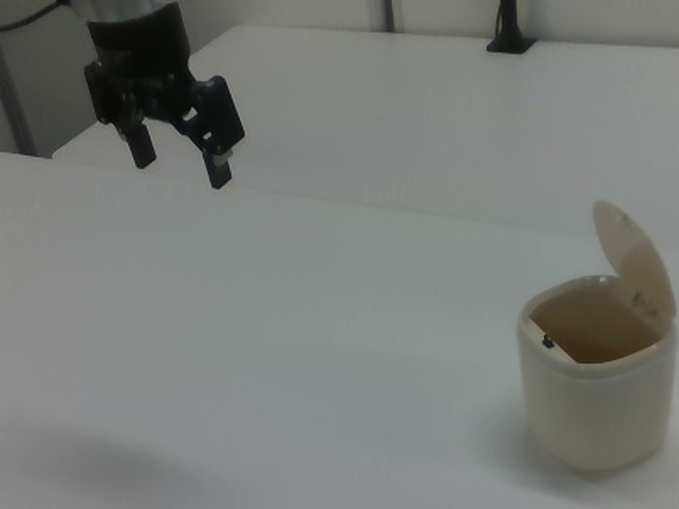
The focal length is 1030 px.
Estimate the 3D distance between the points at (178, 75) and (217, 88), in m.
0.034
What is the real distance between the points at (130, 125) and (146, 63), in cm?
10.7
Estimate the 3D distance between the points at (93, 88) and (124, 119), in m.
0.040
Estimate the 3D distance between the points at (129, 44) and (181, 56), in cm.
4.7
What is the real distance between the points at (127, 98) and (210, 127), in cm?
8.4
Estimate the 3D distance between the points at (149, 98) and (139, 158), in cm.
9.6
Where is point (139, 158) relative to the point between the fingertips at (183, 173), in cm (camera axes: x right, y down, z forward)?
-4.2, -1.5, 1.0
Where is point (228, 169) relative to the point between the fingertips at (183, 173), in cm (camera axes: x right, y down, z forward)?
4.6, 0.0, -3.4
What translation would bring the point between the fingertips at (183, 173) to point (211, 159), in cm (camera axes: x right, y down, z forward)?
3.3, -0.8, -4.7
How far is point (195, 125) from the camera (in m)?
0.867
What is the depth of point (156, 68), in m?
0.829
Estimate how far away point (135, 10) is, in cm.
79.1
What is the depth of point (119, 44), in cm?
81.3
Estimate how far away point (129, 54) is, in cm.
81.7
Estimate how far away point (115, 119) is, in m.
0.926
